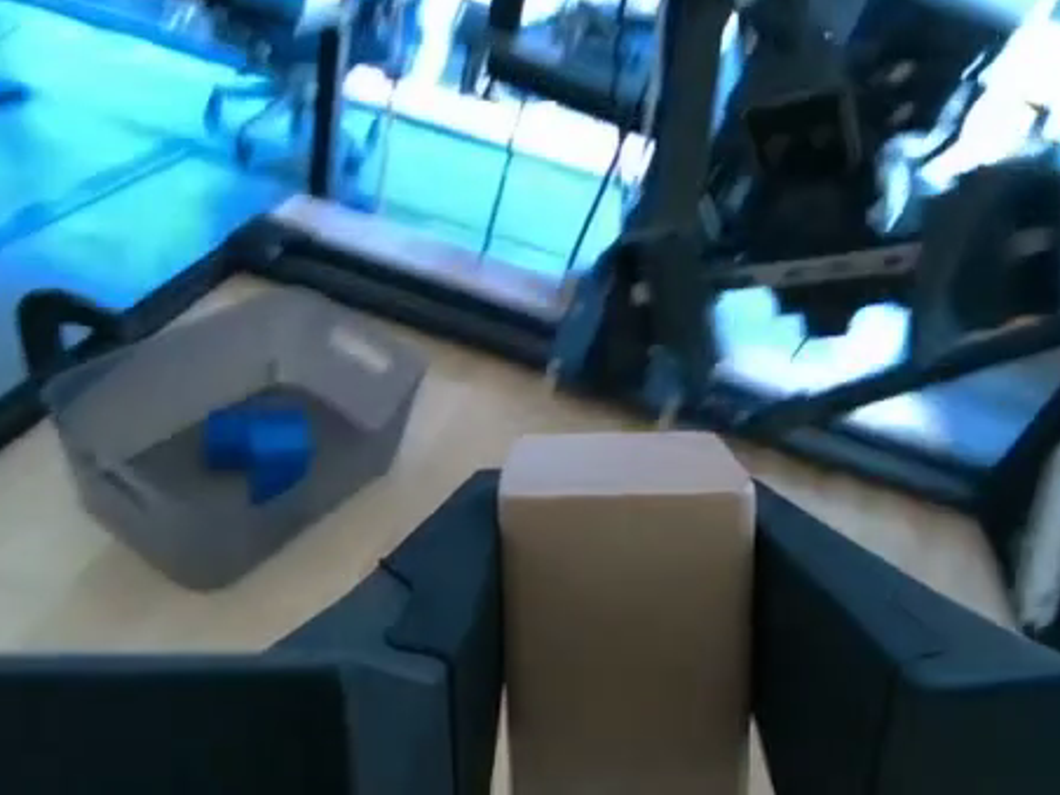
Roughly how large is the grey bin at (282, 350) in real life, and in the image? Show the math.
Actual size ~ 22.9 cm
Opposite edges: (82, 502), (423, 368)
Apparent size = sqrt((423 - 82)**2 + (502 - 368)**2) = 366 px
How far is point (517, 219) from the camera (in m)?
3.027
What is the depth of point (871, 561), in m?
0.078
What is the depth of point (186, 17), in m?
3.434
